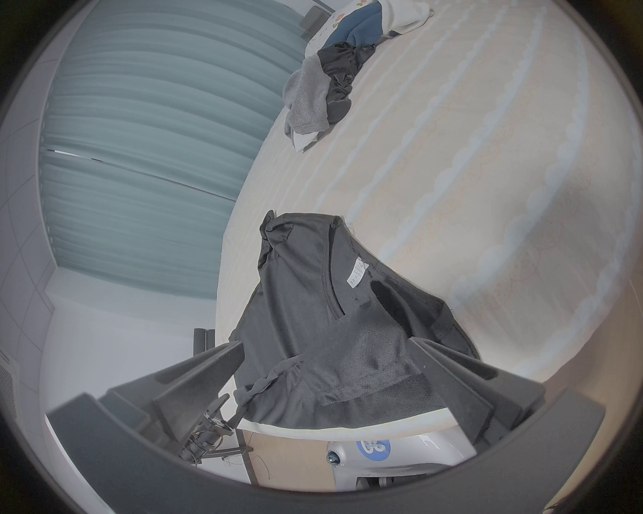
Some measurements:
Of pixel [181, 279] and pixel [349, 200], is the latter farther from the camera? Return a boolean.
Answer:
False
Going by depth from the camera, is pixel [342, 252] the nearer one relative to pixel [420, 180]? Return a boolean.
Answer:
False
Please tell me the depth of pixel [383, 159] as seen from the camera. Measure in mm. No need to be exact. Number only.
Answer:
194
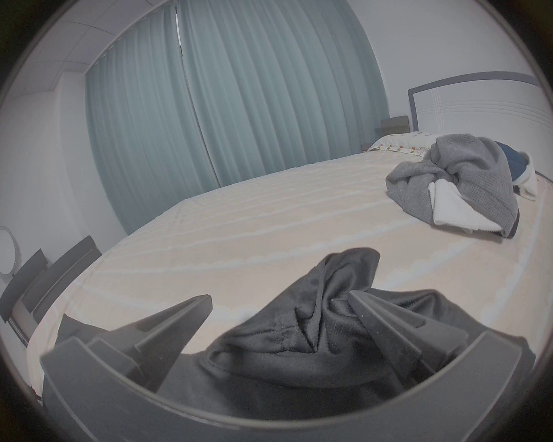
Of pixel [342, 111] and pixel [338, 277], is the latter farther from the camera? Return a boolean.
Answer:
False
Going by depth from the camera, is pixel [400, 255] the nearer one relative to pixel [226, 171]? Return a boolean.
Answer:
True
Please tell me the depth of pixel [332, 119] as seen from the camera. Measure in mm. No need to be exact. Number only.
Answer:
1077
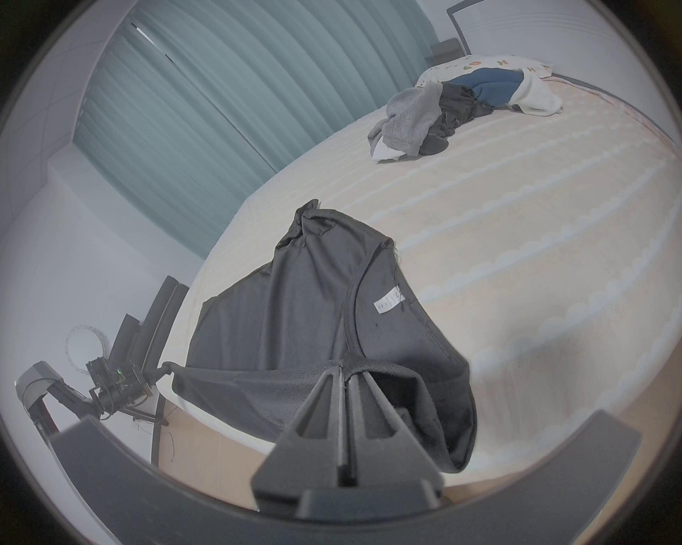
Of pixel [246, 209] and pixel [444, 200], is the latter farther from the camera? Return a boolean.
Answer:
False
Going by depth from the camera, is pixel [200, 157] the nearer one relative to pixel [372, 212]? Return a boolean.
Answer:
False
Please tell me the depth of pixel [237, 117] as seen from the camera. Measure in mm. No need to be exact. Number only.
Answer:
1069
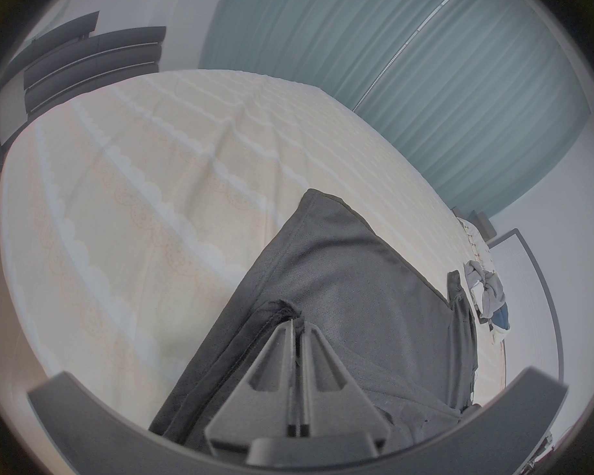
Of pixel [308, 106] and pixel [357, 271], is the latter farther from the camera? Return a boolean.
Answer:
False
Going by depth from the camera, is pixel [448, 264] the nearer one relative to pixel [424, 132]? Return a boolean.
Answer:
True
Please tell me the depth of pixel [303, 213] as seen from the camera. Measure in mm. No need to be exact. Number only.
Answer:
176
